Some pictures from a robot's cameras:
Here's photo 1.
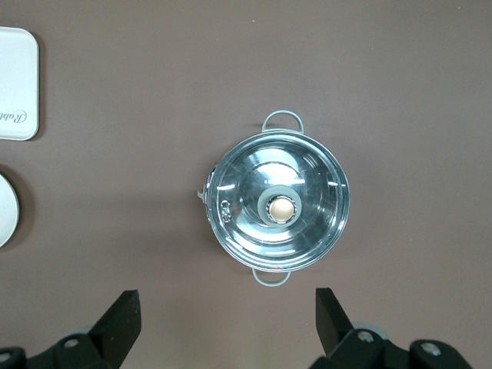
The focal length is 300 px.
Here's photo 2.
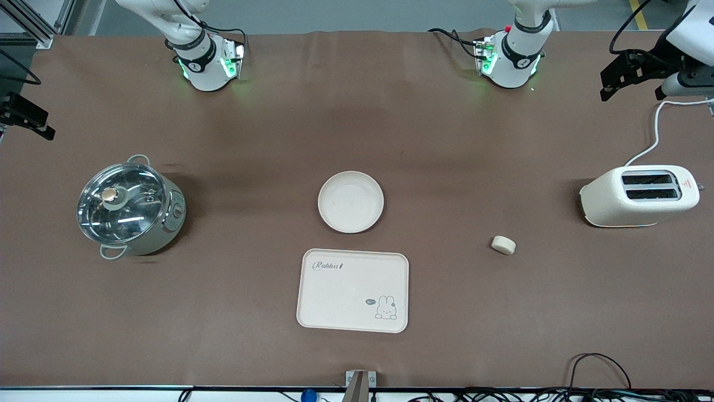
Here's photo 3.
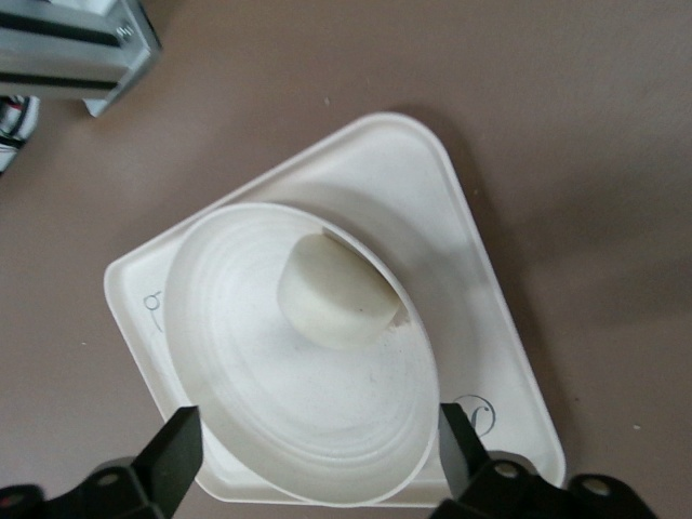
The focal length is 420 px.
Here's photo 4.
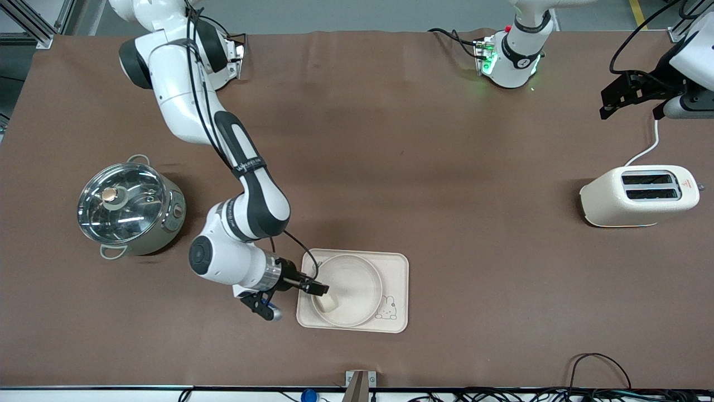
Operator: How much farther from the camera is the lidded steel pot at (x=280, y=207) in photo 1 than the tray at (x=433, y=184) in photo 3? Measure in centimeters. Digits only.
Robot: 24.8
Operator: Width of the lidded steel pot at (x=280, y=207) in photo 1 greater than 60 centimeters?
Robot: no
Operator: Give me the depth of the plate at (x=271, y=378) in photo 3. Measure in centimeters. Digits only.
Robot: 29.8
